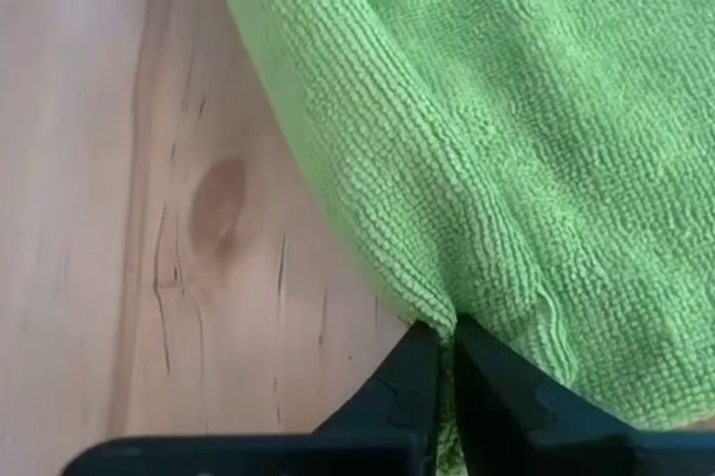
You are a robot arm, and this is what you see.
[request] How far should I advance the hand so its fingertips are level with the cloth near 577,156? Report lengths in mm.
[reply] Looking down the gripper's axis, the fingertips are behind the cloth near 577,156 by 23 millimetres.
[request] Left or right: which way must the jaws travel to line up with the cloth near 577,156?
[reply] Relative to my fingers, the cloth near 577,156 is on my right.
